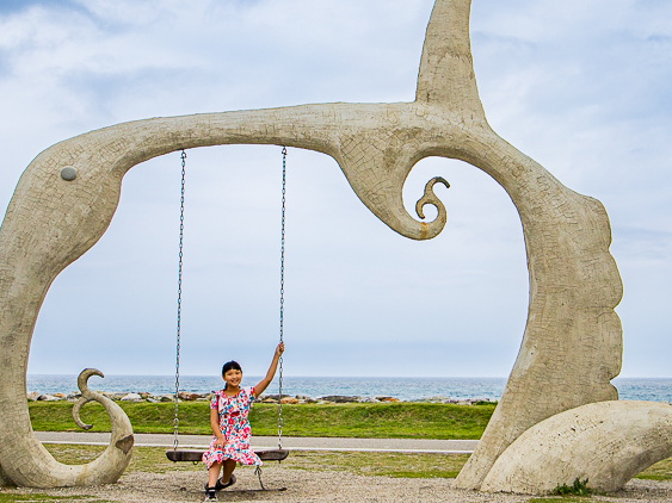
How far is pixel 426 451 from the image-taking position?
1280 cm

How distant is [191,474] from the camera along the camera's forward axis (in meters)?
9.76

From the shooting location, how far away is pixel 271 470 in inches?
407

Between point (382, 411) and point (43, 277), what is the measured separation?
10.5 meters

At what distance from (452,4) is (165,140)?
2963 millimetres

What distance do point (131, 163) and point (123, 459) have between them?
270cm

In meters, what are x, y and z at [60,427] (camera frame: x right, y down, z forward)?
(-5.11, 3.26, 16.64)

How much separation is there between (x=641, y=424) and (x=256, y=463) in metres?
3.29

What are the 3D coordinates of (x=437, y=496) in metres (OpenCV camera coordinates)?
(0.87, 2.09, 7.68)

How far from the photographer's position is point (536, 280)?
8.09 metres

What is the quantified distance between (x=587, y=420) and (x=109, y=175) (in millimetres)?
4703

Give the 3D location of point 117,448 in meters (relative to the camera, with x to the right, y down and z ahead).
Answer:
(-1.97, 1.78, 8.10)

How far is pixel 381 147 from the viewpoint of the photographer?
8.05 metres

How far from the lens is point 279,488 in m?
8.55

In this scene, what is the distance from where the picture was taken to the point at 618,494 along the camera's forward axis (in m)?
7.66

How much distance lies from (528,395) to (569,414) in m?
0.40

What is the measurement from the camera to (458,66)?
8281mm

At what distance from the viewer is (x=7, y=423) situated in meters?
7.68
